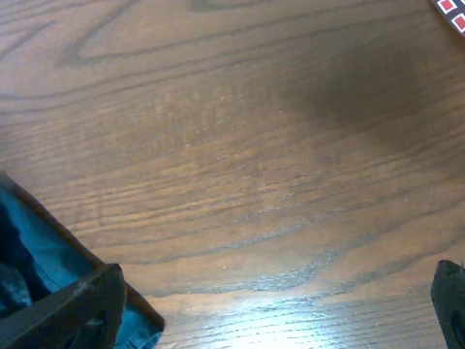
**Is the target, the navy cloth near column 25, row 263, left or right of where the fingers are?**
Left

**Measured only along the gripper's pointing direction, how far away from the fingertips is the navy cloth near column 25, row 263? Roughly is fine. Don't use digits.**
Fourteen centimetres

